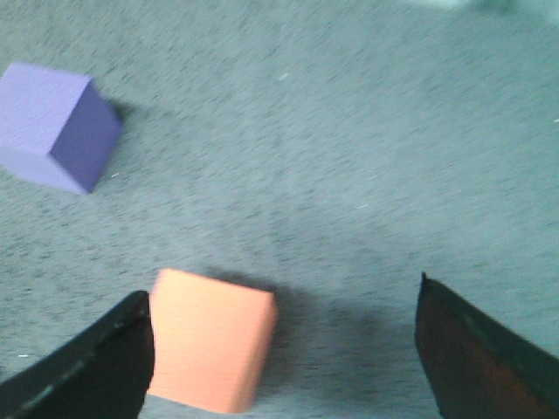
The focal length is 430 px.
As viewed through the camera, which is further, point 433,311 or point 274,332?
point 274,332

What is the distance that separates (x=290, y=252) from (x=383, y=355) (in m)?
0.086

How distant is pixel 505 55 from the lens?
35.5cm

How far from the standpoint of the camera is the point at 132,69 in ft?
1.184

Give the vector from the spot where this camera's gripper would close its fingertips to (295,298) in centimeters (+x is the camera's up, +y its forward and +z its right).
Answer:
(-3.3, 16.4, 0.9)

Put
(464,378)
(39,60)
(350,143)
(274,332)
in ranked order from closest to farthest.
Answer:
(464,378) → (274,332) → (350,143) → (39,60)

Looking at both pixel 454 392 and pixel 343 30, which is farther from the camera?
pixel 343 30

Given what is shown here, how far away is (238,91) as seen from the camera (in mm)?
350

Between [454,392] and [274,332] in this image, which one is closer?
[454,392]

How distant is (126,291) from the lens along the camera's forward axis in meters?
0.286

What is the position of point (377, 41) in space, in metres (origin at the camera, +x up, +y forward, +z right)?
(0.134, 0.366, 0.085)

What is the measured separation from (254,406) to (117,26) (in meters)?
0.326

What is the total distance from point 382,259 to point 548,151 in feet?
0.497

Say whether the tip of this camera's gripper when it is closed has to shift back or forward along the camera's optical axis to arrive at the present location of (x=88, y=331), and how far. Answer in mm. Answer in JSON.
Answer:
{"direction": "back", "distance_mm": 25}

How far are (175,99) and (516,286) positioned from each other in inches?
11.10

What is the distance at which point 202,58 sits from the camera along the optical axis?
0.364 meters

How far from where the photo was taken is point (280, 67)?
358 millimetres

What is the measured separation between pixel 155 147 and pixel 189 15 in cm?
13.6

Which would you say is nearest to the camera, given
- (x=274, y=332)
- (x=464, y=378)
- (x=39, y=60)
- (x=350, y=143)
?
(x=464, y=378)

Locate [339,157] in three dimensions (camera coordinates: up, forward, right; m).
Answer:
(0.031, 0.322, 0.047)

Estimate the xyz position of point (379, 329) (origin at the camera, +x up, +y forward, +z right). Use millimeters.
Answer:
(-82, 272, 65)

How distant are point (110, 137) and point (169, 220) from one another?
0.080 meters

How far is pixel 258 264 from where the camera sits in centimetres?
29.1

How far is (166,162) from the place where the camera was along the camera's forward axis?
32.4cm

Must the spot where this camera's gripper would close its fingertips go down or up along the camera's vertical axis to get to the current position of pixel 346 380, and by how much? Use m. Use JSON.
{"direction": "down", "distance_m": 0.077}

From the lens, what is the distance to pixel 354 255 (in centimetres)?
29.1

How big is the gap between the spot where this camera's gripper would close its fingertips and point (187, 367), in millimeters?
114
